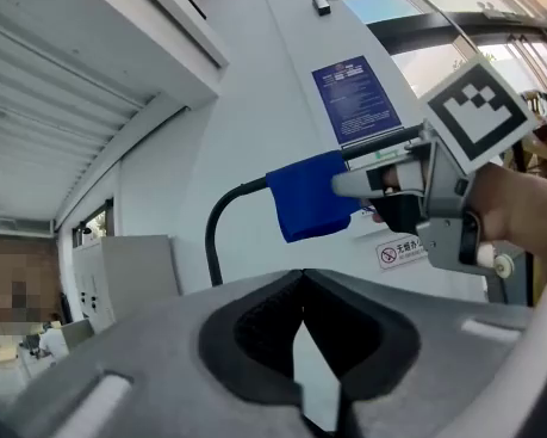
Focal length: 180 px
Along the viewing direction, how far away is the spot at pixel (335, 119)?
~69.4cm
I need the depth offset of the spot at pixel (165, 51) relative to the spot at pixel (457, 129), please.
~54.0cm
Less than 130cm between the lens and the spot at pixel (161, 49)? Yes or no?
yes
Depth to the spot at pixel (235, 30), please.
~97.4cm
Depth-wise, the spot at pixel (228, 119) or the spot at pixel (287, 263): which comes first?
the spot at pixel (287, 263)
